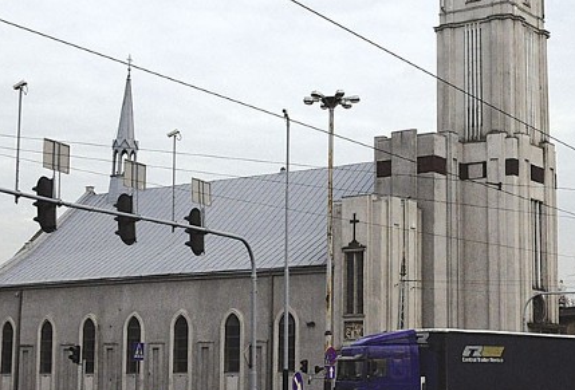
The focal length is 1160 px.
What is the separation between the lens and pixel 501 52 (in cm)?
6139

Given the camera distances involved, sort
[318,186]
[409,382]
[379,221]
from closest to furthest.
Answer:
[409,382] < [379,221] < [318,186]

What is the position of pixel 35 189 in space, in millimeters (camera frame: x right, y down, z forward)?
(-5690, -125, 26497)

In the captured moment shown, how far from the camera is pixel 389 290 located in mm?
56626

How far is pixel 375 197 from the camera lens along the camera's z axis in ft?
189

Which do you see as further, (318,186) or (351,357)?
(318,186)

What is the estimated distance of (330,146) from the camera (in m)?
43.8

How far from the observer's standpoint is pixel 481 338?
1670 inches

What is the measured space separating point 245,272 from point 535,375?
72.2ft

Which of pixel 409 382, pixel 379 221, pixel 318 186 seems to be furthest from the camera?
pixel 318 186

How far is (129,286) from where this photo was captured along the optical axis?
68.7 m

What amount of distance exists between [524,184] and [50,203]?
127ft

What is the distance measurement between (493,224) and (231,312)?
49.4 ft

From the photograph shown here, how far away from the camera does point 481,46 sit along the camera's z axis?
62.3m

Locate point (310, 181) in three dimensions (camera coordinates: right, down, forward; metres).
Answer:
(1.34, -0.79, 68.32)

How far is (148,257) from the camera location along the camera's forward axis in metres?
69.6

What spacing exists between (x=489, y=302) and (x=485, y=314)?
0.65m

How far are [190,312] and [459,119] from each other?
1839 centimetres

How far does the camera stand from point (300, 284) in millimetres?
60494

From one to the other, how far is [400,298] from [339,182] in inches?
467

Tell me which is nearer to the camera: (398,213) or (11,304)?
(398,213)

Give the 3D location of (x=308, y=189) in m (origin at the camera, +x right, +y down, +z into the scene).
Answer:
(1.26, -0.31, 67.90)
